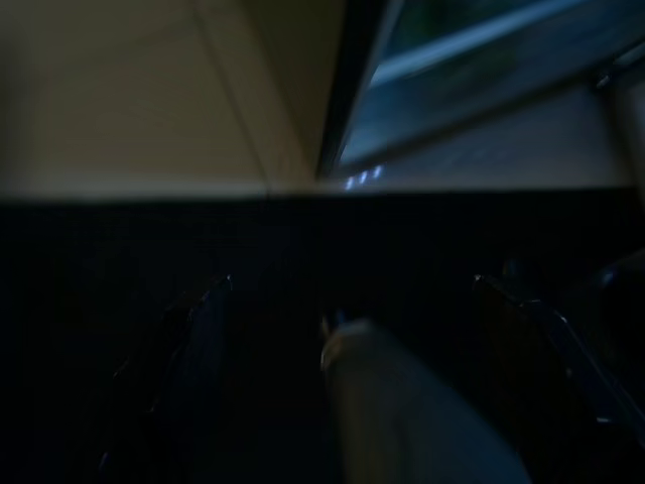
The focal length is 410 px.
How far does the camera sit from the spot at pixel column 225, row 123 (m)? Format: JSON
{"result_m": 0.637}

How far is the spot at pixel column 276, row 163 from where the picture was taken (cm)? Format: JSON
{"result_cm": 63.2}

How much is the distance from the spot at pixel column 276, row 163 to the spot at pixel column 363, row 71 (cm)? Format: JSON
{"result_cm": 37.9}

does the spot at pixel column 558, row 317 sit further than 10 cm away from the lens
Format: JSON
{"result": false}

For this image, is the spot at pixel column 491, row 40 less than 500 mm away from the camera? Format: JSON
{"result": true}

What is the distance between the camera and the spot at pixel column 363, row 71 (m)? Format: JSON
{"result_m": 0.267}

